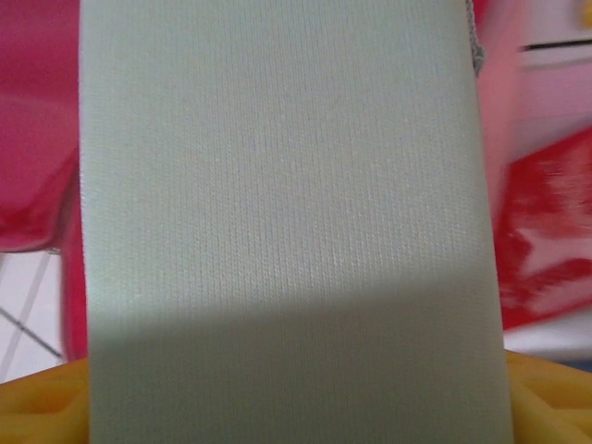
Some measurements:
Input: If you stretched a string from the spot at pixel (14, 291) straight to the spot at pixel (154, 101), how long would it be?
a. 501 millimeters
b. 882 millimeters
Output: a
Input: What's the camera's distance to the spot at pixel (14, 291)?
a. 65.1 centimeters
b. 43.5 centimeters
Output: b
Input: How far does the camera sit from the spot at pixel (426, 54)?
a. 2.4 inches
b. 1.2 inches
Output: a
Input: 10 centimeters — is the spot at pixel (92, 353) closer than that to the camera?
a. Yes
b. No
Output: a
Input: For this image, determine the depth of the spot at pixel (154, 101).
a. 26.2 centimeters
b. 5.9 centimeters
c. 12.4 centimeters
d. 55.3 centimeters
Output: b
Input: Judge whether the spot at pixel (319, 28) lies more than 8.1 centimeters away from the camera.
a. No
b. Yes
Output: a
